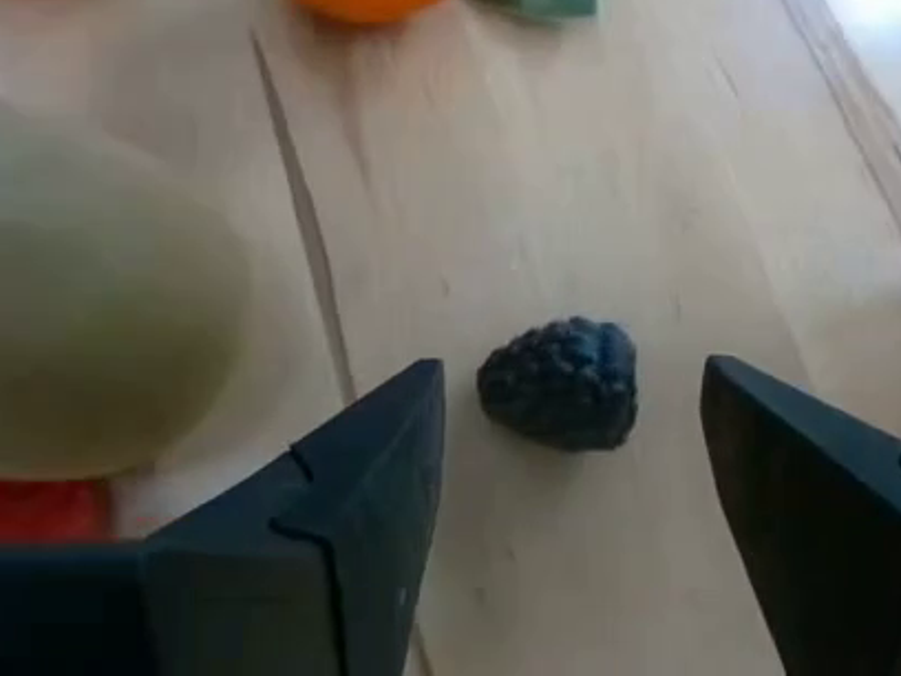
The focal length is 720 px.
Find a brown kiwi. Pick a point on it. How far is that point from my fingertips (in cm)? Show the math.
Where the fingertips would meet: at (588, 399), depth: about 10.9 cm
Brown kiwi: at (9, 279), depth: about 8.6 cm
Forward = object depth - fingertip depth = 8.6 - 10.9 = -2.3 cm
Right of the fingertips: about -7.2 cm
Down from the fingertips: about -1.8 cm
Total distance = sqrt(forward^2 + right^2 + down^2) = sqrt((-2.3)^2 + (-7.2)^2 + (-1.8)^2) = 7.8 cm
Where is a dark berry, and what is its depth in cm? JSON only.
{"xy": [559, 383], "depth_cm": 11.8}
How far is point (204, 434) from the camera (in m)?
0.12
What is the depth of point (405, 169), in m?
0.14
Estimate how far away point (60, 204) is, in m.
0.09
